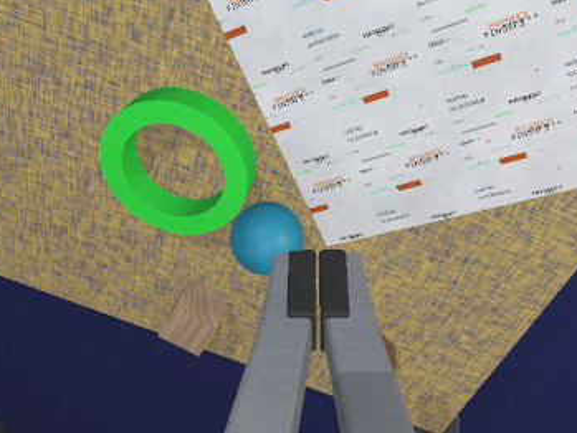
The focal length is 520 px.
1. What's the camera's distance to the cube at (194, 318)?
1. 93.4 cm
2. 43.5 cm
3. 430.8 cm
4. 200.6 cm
2
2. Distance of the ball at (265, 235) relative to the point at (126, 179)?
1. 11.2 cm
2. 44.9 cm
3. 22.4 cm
1
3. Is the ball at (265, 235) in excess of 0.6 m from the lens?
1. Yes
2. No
2
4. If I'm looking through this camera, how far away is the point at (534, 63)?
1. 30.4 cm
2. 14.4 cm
1
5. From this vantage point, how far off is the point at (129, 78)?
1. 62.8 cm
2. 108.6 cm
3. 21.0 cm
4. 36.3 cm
4
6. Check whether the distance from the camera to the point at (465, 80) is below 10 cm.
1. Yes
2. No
2
